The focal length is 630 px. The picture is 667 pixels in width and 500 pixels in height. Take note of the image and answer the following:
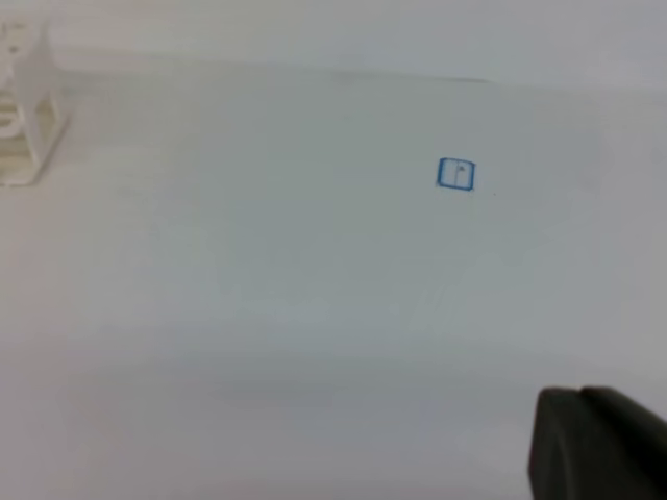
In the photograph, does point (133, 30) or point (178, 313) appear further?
point (133, 30)

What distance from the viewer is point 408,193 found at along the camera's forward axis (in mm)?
406

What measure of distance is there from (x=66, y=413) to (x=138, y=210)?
0.14 m

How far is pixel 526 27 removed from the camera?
0.50m

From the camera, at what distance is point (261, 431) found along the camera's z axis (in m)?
0.28

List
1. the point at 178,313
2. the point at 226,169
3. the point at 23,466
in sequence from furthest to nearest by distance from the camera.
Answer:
the point at 226,169 > the point at 178,313 > the point at 23,466

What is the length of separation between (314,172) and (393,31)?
6.52 inches

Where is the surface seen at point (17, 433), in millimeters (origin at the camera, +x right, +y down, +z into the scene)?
(-127, 69, 267)

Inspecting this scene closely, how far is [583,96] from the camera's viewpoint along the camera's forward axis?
1.676 ft

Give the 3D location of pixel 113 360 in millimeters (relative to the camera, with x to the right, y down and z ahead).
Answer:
(-98, 43, 299)

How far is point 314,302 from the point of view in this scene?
333mm

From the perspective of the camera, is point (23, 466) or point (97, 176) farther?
point (97, 176)

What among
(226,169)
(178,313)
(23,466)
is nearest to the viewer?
(23,466)

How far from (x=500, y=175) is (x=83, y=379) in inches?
11.36

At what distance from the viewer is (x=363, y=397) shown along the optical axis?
0.29m

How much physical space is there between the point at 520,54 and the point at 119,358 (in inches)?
15.62

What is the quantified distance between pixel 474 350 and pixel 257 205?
0.517ft

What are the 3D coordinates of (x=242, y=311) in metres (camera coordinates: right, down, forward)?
(-0.041, 0.022, 0.326)

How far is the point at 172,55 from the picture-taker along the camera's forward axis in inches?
20.38

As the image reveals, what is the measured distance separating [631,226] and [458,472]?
8.53 inches

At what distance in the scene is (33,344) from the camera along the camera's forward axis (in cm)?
30.3

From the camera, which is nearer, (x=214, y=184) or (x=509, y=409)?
(x=509, y=409)

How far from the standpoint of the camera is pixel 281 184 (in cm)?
40.5
